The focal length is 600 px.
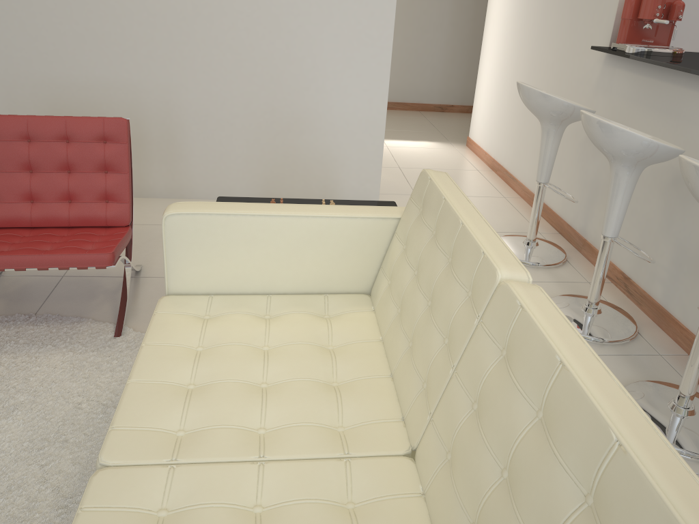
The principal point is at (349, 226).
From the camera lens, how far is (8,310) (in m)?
2.72

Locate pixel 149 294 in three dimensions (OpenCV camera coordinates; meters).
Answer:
(-0.97, 0.33, 2.93)

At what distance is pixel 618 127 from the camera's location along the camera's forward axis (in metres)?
2.43

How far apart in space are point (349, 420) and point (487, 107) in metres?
4.48

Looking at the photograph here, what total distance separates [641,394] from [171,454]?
1841 millimetres

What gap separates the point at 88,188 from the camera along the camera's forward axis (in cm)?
279

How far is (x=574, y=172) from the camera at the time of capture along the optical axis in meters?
3.87

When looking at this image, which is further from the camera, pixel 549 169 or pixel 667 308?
pixel 549 169

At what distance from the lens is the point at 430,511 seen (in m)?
1.26

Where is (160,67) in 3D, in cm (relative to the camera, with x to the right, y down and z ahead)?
(-120, -100, 383)

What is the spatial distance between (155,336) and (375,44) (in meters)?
2.67

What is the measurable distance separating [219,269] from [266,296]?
185 mm

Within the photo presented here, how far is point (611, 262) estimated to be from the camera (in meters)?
3.41

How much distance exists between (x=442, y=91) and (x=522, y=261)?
4448 millimetres

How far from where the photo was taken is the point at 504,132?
508 centimetres

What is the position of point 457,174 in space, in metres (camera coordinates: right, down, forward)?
(0.92, -0.44, 5.15)

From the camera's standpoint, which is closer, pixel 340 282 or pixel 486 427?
pixel 486 427

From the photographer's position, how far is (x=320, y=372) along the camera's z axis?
171 centimetres

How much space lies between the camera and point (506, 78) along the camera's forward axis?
16.7 feet

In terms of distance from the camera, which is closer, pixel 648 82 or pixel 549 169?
pixel 648 82

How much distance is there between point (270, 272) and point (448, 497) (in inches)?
41.8

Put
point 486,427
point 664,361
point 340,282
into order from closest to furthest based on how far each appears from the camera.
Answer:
point 486,427 → point 340,282 → point 664,361

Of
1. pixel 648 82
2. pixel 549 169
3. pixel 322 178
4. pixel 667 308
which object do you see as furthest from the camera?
pixel 322 178
